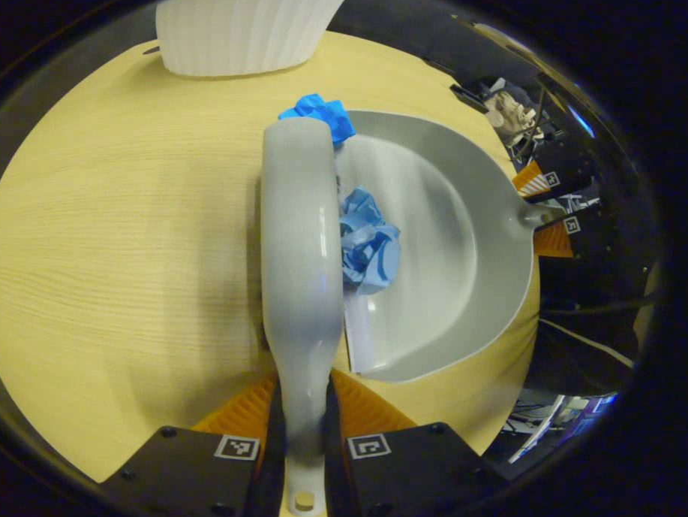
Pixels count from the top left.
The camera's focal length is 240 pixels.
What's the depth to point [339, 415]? Close to 0.080m.
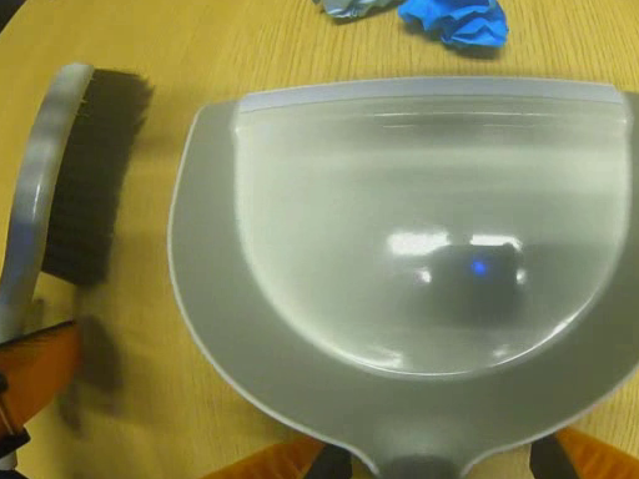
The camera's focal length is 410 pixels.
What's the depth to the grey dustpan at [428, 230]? Close to 0.147m.
